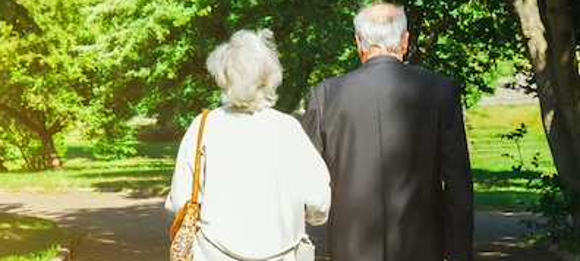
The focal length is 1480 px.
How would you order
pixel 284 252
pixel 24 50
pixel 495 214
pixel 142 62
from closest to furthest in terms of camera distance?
pixel 284 252
pixel 495 214
pixel 142 62
pixel 24 50

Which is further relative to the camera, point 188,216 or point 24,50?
point 24,50

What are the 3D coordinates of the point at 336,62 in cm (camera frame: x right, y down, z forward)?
(99, -146, 3179)

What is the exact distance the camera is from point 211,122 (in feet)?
19.8

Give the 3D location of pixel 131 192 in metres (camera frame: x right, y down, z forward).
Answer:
(-3.79, 1.49, 35.43)

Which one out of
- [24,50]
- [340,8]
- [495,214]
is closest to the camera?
[495,214]

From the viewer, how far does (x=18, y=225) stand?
951 inches

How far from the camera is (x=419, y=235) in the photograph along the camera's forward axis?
6.25 metres

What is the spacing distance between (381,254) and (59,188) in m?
32.2

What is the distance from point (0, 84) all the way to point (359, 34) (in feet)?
139

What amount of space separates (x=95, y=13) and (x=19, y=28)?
19.7m

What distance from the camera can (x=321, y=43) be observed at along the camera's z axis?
3131cm

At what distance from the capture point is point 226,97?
5.96 m

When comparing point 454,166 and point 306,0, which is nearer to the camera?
point 454,166

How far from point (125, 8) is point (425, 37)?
31.4 feet

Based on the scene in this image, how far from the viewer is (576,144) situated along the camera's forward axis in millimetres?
18239

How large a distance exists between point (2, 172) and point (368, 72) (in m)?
44.5

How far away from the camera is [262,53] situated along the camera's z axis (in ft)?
19.4

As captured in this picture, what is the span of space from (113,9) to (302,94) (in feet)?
25.4

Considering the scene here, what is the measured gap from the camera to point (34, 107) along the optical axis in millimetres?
47943

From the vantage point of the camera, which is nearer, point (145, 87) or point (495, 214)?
point (495, 214)

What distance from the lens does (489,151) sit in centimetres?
5912

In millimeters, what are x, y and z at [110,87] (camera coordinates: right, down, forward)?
(-5018, -1208, 41550)
